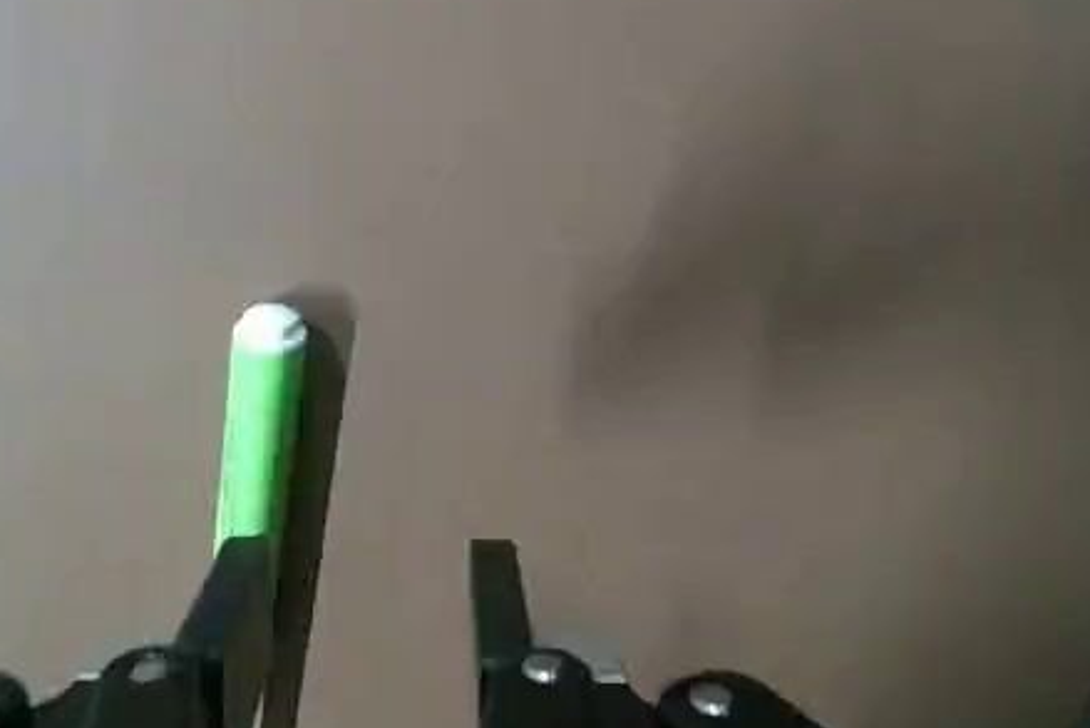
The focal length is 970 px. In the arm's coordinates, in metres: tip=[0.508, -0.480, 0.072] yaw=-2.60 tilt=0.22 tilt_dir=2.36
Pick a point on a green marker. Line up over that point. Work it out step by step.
Green marker: pixel (261, 443)
Where the gripper would land: (371, 394)
Gap right in the image: about -0.023 m
Gap up in the image: about -0.006 m
Image right, in the arm's axes = (cos(yaw), sin(yaw)) = (cos(-2.60), sin(-2.60)) = (-0.857, -0.516)
Image up, in the arm's axes = (-sin(yaw), cos(yaw)) = (0.516, -0.857)
Move = gap right * image right + gap up * image up = -0.023 * (-0.857, -0.516) + (-0.006) * (0.516, -0.857) = (0.017, 0.017) m
New position = tip + move = (0.508, -0.480) + (0.017, 0.017) = (0.525, -0.463) m
Distance to move = sqrt(0.017^2 + 0.017^2) = 0.024 m
Lined up already (within 0.02 m)? 0.024 >= 0.02, so no
